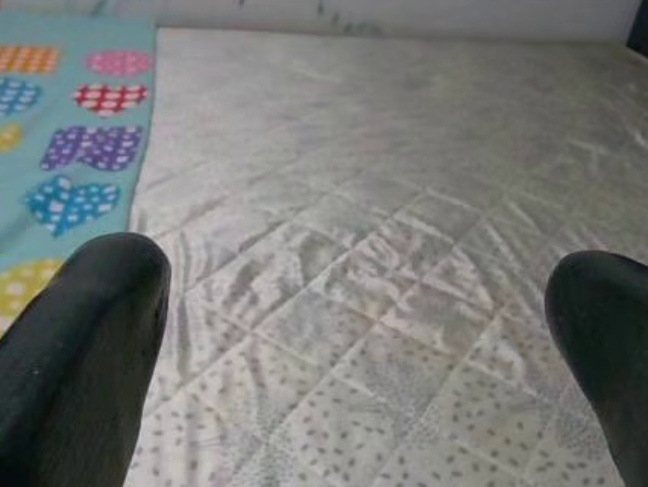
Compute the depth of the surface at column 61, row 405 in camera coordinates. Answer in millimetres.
approx. 64 mm
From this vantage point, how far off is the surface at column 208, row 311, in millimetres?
approx. 663 mm
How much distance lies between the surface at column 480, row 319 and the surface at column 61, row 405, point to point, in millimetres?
approx. 666 mm
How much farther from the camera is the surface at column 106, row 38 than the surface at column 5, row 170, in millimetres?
approx. 430 mm
